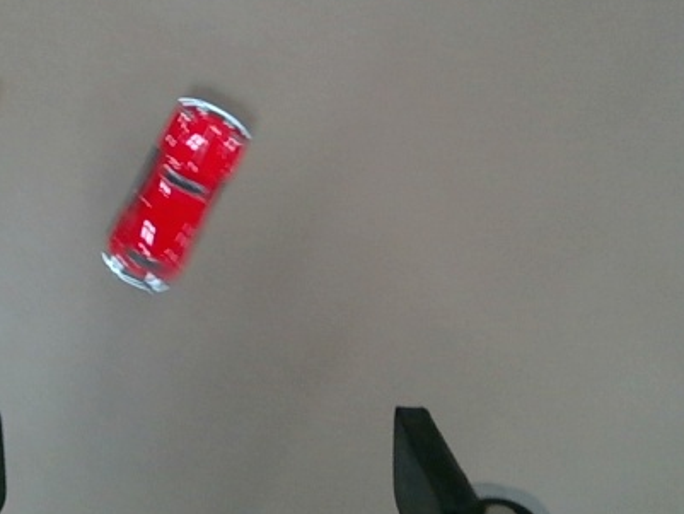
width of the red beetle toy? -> About 0.041 m.
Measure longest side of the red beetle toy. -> 0.117 m, roughly.
